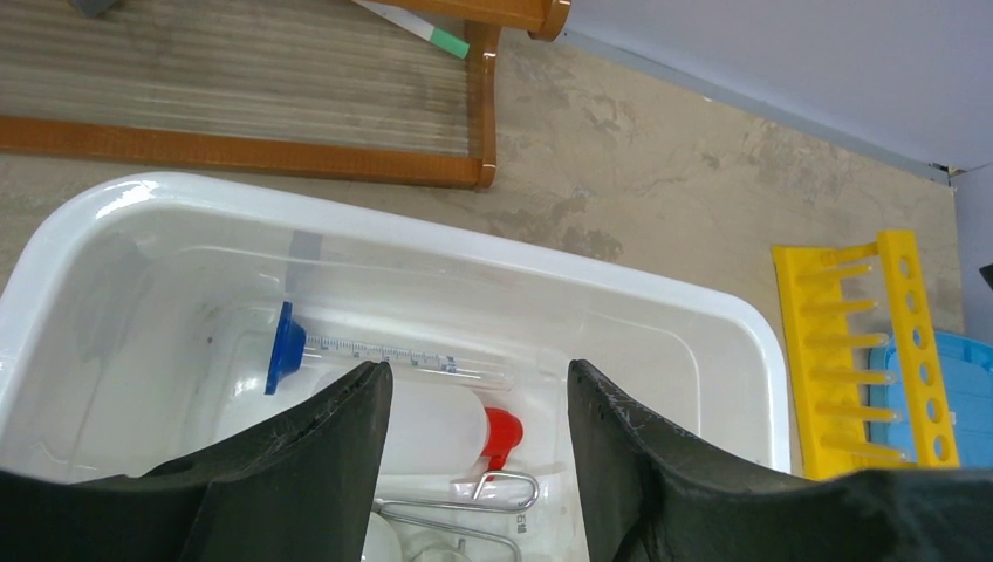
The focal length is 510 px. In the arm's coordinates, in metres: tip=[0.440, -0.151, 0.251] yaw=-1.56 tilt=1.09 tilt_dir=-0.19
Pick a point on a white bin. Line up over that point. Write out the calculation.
White bin: at (166, 260)
Where the gripper would land: (375, 383)
Offset right in the image ≈ -0.107 m
Offset up in the image ≈ 0.048 m
Image right, in the arm's axes = (cos(yaw), sin(yaw)) = (cos(-1.56), sin(-1.56)) = (0.011, -1.000)
Image up, in the arm's axes = (-sin(yaw), cos(yaw)) = (1.000, 0.011)
Move = offset right * image right + offset up * image up = -0.107 * (0.011, -1.000) + 0.048 * (1.000, 0.011) = (0.047, 0.108) m
Target = tip + move = (0.440, -0.151) + (0.047, 0.108) = (0.487, -0.043) m
Distance to move = sqrt(0.047^2 + 0.108^2) = 0.118 m
Lined up already (within 0.02 m)? 0.118 >= 0.02, so no
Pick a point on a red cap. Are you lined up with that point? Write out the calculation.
Red cap: at (505, 424)
Where the gripper would land: (375, 383)
Offset right in the image ≈ 0.089 m
Offset up in the image ≈ -0.028 m
Image right, in the arm's axes = (cos(yaw), sin(yaw)) = (cos(-1.56), sin(-1.56)) = (0.011, -1.000)
Image up, in the arm's axes = (-sin(yaw), cos(yaw)) = (1.000, 0.011)
Move = offset right * image right + offset up * image up = 0.089 * (0.011, -1.000) + (-0.028) * (1.000, 0.011) = (-0.027, -0.089) m
Target = tip + move = (0.440, -0.151) + (-0.027, -0.089) = (0.413, -0.240) m
Distance to move = sqrt((-0.027)^2 + (-0.089)^2) = 0.093 m
Lined up (within 0.02 m)? 0.093 >= 0.02, so no
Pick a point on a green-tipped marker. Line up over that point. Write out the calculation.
Green-tipped marker: at (422, 28)
Where the gripper would land: (375, 383)
Offset right in the image ≈ 0.016 m
Offset up in the image ≈ 0.269 m
Image right, in the arm's axes = (cos(yaw), sin(yaw)) = (cos(-1.56), sin(-1.56)) = (0.011, -1.000)
Image up, in the arm's axes = (-sin(yaw), cos(yaw)) = (1.000, 0.011)
Move = offset right * image right + offset up * image up = 0.016 * (0.011, -1.000) + 0.269 * (1.000, 0.011) = (0.269, -0.013) m
Target = tip + move = (0.440, -0.151) + (0.269, -0.013) = (0.709, -0.164) m
Distance to move = sqrt(0.269^2 + (-0.013)^2) = 0.269 m
Lined up already (within 0.02 m)? 0.269 >= 0.02, so no
